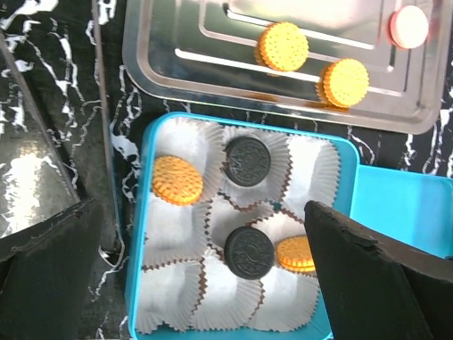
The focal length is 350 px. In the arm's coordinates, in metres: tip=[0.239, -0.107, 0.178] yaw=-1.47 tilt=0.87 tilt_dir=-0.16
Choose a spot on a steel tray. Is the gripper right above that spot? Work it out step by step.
Steel tray: at (201, 3)
Going straight down, the gripper lands at: (158, 183)
Error right in the image ≈ 0.043 m
Error up in the image ≈ 0.160 m
Image right, in the arm's axes = (cos(yaw), sin(yaw)) = (cos(-1.47), sin(-1.47)) = (0.101, -0.995)
Image up, in the arm's axes = (-sin(yaw), cos(yaw)) = (0.995, 0.101)
Move = error right × image right + error up × image up = 0.043 × (0.101, -0.995) + 0.160 × (0.995, 0.101) = (0.164, -0.027) m
Target = tip + move = (0.239, -0.107) + (0.164, -0.027) = (0.403, -0.134) m
Length of the move = √(0.164² + (-0.027)²) = 0.166 m
Lined up (within 0.02 m)? 0.166 ≥ 0.02, so no
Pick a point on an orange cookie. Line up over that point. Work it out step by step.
Orange cookie: at (177, 183)
Going straight down, the gripper lands at: (158, 183)
Error right in the image ≈ 0.017 m
Error up in the image ≈ -0.001 m
Image right, in the arm's axes = (cos(yaw), sin(yaw)) = (cos(-1.47), sin(-1.47)) = (0.101, -0.995)
Image up, in the arm's axes = (-sin(yaw), cos(yaw)) = (0.995, 0.101)
Move = error right × image right + error up × image up = 0.017 × (0.101, -0.995) + (-0.001) × (0.995, 0.101) = (0.001, -0.017) m
Target = tip + move = (0.239, -0.107) + (0.001, -0.017) = (0.240, -0.124) m
Length of the move = √(0.001² + (-0.017)²) = 0.017 m
Lined up before the move (within 0.02 m)? 0.017 < 0.02, so yes
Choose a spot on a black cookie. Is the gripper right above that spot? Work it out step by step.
Black cookie: at (249, 250)
Going straight down, the gripper lands at: (158, 183)
Error right in the image ≈ 0.079 m
Error up in the image ≈ -0.059 m
Image right, in the arm's axes = (cos(yaw), sin(yaw)) = (cos(-1.47), sin(-1.47)) = (0.101, -0.995)
Image up, in the arm's axes = (-sin(yaw), cos(yaw)) = (0.995, 0.101)
Move = error right × image right + error up × image up = 0.079 × (0.101, -0.995) + (-0.059) × (0.995, 0.101) = (-0.051, -0.085) m
Target = tip + move = (0.239, -0.107) + (-0.051, -0.085) = (0.188, -0.192) m
Length of the move = √((-0.051)² + (-0.085)²) = 0.099 m
Lined up (within 0.02 m)? 0.099 ≥ 0.02, so no
